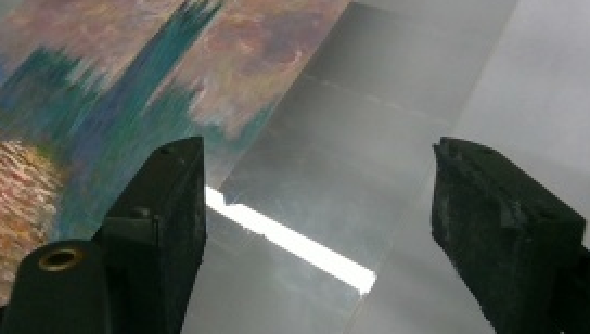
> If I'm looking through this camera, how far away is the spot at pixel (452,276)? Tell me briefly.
About 0.144 m from the camera.
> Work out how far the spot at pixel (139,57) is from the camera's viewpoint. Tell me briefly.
0.153 m or so.
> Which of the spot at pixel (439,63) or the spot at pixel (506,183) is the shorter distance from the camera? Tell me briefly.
Looks like the spot at pixel (506,183).
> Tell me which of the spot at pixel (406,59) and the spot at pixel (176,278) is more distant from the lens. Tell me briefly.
The spot at pixel (406,59) is further away.
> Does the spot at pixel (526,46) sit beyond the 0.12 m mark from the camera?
Yes
